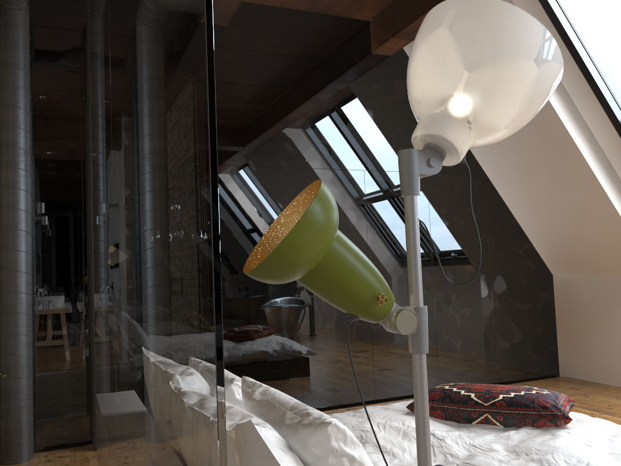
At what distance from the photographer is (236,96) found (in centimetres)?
461

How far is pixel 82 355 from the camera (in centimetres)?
401

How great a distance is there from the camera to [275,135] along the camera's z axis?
15.5ft

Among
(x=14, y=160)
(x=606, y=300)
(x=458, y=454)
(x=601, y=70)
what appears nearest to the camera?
(x=458, y=454)

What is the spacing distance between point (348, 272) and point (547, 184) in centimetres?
470

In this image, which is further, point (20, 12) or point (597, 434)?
point (20, 12)

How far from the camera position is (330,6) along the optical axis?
15.9 ft

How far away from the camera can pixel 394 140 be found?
5.18 m

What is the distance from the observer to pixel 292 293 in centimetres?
467

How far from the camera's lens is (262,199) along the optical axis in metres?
4.63

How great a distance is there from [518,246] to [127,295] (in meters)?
4.82

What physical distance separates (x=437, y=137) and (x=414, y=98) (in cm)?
10

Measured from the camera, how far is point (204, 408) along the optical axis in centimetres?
71

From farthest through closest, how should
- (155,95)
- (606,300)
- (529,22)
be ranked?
(606,300) > (155,95) > (529,22)

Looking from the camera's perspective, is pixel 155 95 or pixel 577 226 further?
pixel 577 226

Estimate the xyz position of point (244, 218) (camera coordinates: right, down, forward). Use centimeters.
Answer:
(-52, -12, 456)

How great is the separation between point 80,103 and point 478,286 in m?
3.78

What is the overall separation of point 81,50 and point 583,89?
3.79 meters

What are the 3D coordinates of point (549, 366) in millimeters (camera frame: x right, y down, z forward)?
(2367, 1326, 5696)

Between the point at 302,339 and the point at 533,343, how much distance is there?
8.06ft

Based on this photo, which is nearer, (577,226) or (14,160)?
(14,160)

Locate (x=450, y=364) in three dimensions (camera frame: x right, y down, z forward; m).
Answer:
(1.28, 1.20, 5.23)

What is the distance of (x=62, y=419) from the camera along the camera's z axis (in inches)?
155
